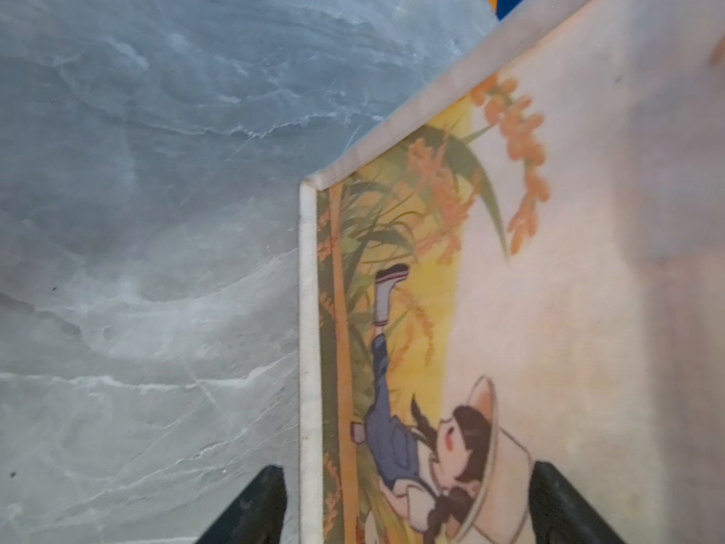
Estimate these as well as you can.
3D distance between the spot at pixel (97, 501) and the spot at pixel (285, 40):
30.1 cm
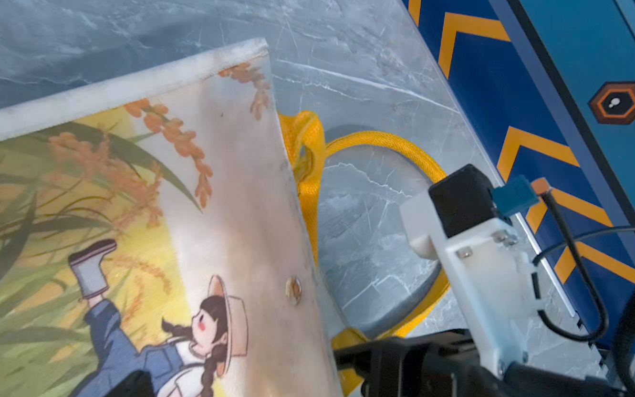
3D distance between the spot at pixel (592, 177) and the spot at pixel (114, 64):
51.7 cm
